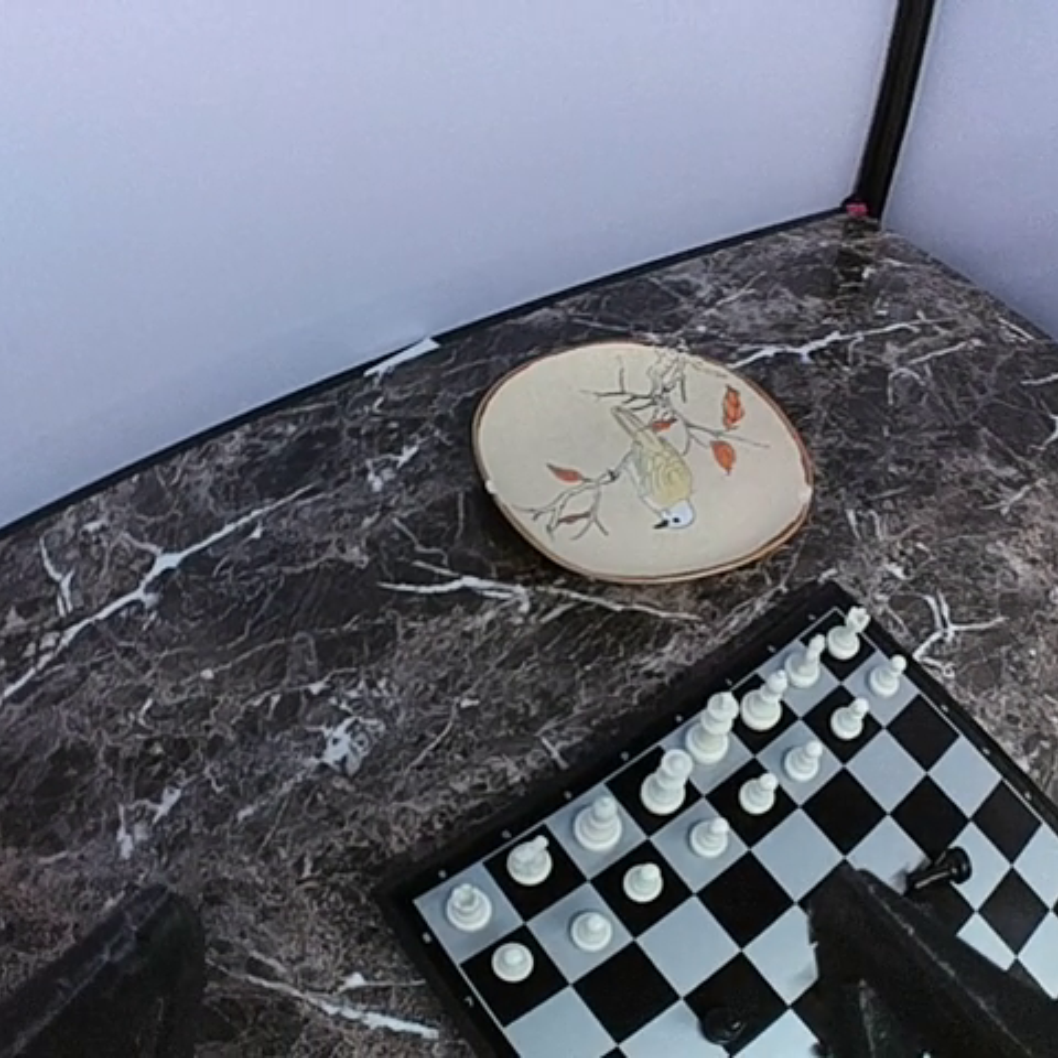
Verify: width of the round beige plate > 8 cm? yep
